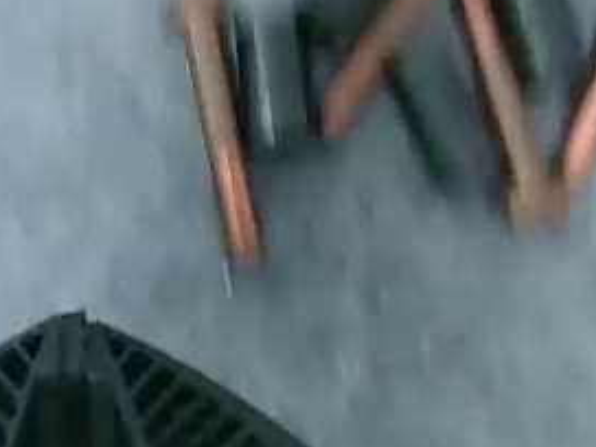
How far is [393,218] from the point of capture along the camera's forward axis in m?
0.259

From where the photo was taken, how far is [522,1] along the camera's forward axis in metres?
0.266

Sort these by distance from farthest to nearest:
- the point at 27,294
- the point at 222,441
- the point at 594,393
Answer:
the point at 594,393 > the point at 27,294 > the point at 222,441

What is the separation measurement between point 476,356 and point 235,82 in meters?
0.090

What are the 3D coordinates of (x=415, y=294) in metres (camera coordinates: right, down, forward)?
(0.029, 0.018, 0.255)

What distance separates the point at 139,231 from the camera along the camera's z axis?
24.5 cm

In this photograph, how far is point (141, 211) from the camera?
0.246 meters

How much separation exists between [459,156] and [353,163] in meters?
0.026

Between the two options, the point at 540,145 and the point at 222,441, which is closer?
the point at 222,441

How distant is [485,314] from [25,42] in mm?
136

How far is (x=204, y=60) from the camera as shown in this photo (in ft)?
0.815

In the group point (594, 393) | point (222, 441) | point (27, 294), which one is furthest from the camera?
point (594, 393)

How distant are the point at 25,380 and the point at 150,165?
13.9cm

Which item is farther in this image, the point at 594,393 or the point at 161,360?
the point at 594,393

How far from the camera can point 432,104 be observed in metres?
0.253

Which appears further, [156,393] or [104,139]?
[104,139]

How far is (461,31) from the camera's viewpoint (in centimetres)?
27.5

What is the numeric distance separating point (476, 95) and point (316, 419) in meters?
0.094

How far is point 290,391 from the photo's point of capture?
0.244 metres

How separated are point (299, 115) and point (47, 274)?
7.3cm

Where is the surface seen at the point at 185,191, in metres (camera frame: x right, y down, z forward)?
(-0.028, -0.008, 0.250)

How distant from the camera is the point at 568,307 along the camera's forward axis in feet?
0.861

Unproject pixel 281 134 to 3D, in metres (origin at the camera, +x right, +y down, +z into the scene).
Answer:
(-0.004, -0.022, 0.242)
